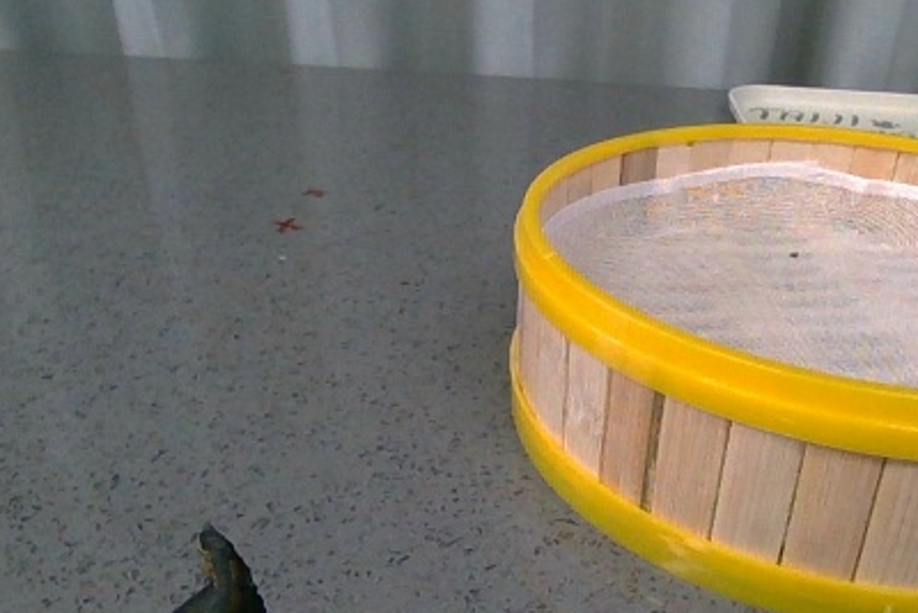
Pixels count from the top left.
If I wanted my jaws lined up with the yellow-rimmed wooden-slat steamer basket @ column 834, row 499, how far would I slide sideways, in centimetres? I'd say 5.4 centimetres to the right.
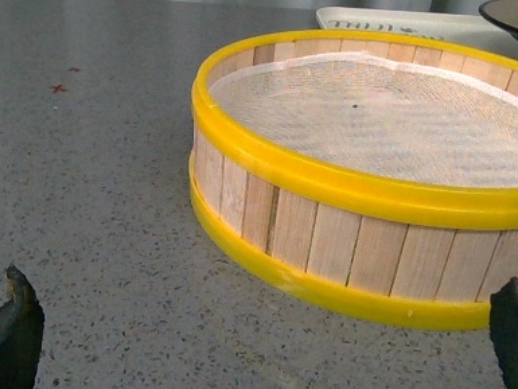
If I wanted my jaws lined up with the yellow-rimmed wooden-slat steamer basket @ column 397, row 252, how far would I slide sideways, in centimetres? I'd say 6.2 centimetres to the right.
